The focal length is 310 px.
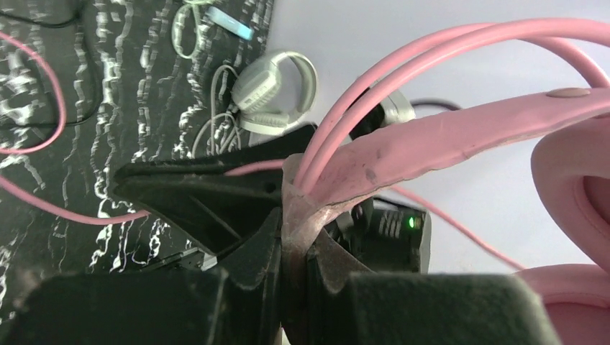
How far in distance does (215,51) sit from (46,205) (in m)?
0.37

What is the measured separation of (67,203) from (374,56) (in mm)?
652

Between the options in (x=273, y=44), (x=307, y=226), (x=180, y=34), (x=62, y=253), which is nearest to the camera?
(x=307, y=226)

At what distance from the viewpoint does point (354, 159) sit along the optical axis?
0.11 metres

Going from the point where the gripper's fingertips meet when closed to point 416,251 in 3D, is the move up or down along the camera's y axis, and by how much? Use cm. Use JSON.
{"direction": "down", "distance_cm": 3.8}

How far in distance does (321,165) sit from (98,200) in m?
0.43

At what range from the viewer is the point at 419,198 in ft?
2.28

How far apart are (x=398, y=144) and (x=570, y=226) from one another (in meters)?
0.12

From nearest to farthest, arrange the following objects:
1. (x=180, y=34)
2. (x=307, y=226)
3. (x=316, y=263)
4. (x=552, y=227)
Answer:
(x=316, y=263) → (x=307, y=226) → (x=180, y=34) → (x=552, y=227)

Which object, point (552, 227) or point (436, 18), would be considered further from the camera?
point (436, 18)

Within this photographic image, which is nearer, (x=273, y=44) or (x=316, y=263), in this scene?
(x=316, y=263)

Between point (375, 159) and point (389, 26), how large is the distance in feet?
2.34

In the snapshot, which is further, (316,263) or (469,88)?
(469,88)

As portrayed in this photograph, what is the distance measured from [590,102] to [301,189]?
3.89 inches

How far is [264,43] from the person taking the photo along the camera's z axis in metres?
0.73

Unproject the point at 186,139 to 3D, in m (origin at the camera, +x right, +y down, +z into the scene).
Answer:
(-0.206, -0.067, 0.569)

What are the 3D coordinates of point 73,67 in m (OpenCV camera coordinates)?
(-0.265, -0.127, 0.360)

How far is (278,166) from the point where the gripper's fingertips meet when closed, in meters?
0.05

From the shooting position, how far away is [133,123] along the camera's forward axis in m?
0.46

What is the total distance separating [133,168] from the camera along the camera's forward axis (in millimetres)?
165

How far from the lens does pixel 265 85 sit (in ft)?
2.02

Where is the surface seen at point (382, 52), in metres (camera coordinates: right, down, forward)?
(0.191, -0.283, 0.714)

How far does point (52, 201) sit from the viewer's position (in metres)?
0.37

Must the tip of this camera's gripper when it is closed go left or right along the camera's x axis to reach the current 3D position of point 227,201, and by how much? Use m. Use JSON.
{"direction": "left", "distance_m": 0.039}

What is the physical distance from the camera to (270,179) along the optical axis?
186mm

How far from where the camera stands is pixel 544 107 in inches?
4.01

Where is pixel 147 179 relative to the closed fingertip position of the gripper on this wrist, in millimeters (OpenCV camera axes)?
(-78, -16, 14)
